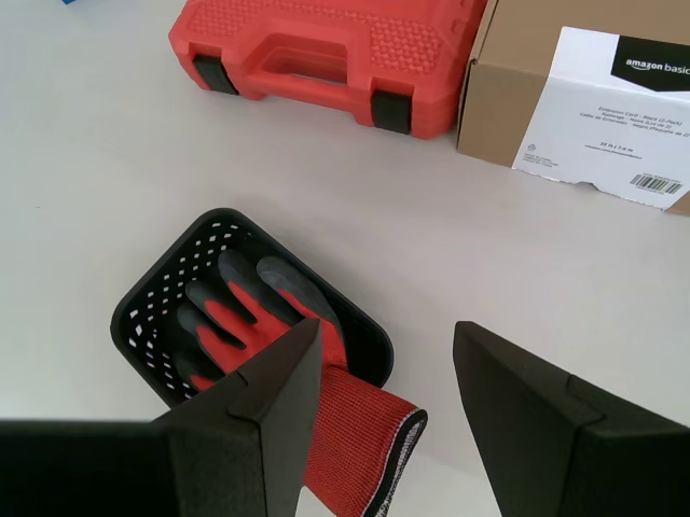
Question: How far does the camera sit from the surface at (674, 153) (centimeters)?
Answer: About 27.9cm from the camera.

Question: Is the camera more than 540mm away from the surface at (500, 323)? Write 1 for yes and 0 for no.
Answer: 0

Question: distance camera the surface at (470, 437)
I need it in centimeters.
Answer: I'd say 30.6cm.

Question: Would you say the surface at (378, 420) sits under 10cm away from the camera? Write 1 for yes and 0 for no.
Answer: 0

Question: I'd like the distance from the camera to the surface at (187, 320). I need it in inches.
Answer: Somewhere near 12.9in.

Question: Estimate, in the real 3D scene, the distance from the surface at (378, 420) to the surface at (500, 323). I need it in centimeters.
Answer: Roughly 15.2cm in a straight line.

